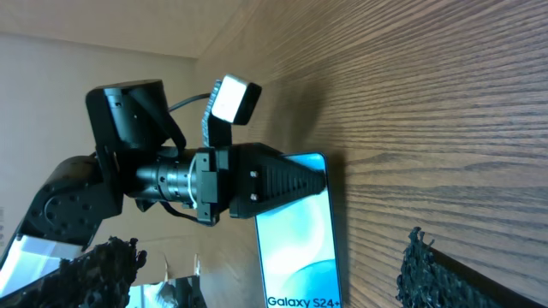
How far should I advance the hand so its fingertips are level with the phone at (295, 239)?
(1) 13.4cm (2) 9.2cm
(1) 13.4cm
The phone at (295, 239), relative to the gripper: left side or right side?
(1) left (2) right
(2) right
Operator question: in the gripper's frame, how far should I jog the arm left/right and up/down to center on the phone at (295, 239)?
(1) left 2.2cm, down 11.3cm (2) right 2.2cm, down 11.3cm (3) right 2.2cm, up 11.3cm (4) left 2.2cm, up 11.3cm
(2) right 2.2cm, down 11.3cm
